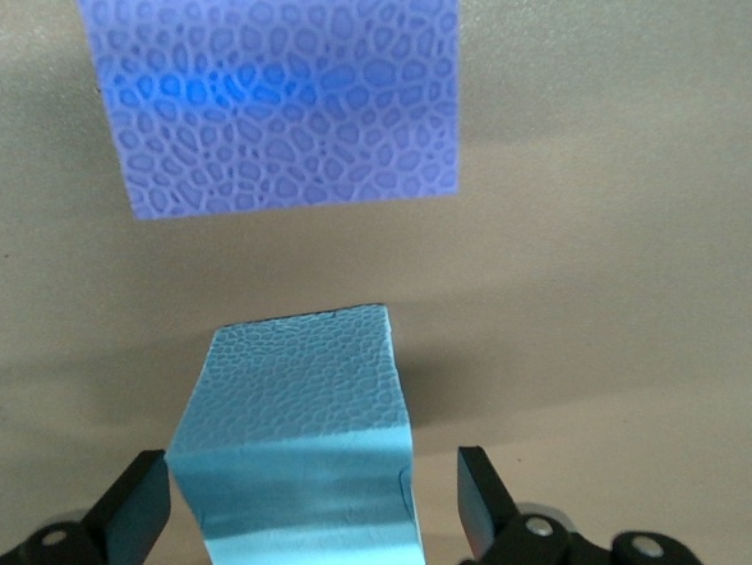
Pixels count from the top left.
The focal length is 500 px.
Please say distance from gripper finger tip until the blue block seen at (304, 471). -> Approximately 50 mm
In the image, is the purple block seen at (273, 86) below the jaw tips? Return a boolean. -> False
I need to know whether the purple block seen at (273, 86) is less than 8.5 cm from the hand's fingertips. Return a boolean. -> False
